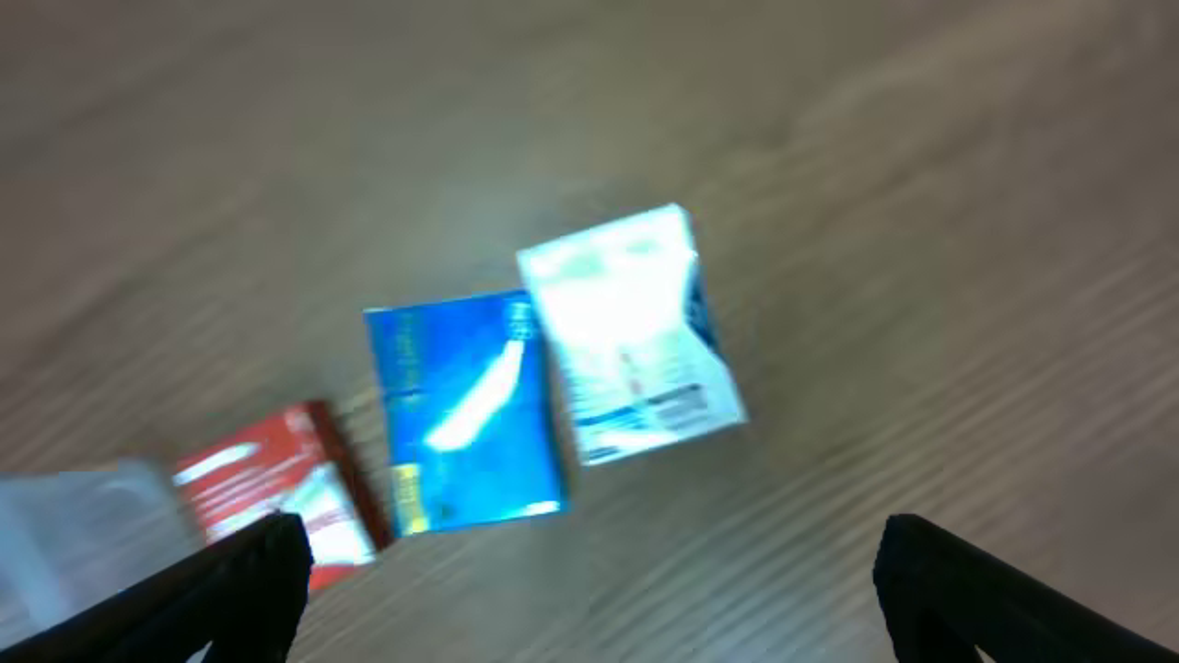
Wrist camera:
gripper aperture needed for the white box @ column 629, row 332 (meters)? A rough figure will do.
To fit around the white box @ column 629, row 332, the fingers should spread 0.08 m.

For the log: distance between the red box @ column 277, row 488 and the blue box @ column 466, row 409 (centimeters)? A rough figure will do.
In the real scene, the red box @ column 277, row 488 and the blue box @ column 466, row 409 are separated by 10 cm, point to point.

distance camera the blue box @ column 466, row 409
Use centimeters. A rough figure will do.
Seen from the camera, the blue box @ column 466, row 409 lies at a depth of 30 cm.

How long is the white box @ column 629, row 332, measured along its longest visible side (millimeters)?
The maximum extent of the white box @ column 629, row 332 is roughly 112 mm.

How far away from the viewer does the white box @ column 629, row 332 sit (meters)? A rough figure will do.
The depth of the white box @ column 629, row 332 is 0.29 m.

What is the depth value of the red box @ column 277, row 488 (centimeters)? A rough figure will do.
Along the camera's viewing axis, the red box @ column 277, row 488 is 30 cm out.

